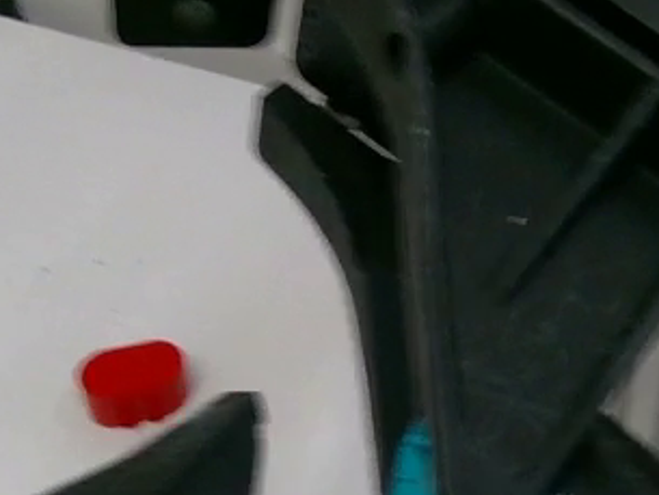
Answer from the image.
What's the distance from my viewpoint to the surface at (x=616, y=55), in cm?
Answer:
Maybe 14.1 cm.
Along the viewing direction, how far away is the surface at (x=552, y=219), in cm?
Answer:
13.4 cm, roughly.
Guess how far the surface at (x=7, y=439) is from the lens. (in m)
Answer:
The depth is 0.526 m.
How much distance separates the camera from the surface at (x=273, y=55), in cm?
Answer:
84.6 cm, roughly.
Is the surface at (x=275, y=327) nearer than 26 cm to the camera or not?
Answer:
No.
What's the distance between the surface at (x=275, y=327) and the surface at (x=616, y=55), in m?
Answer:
~0.471 m
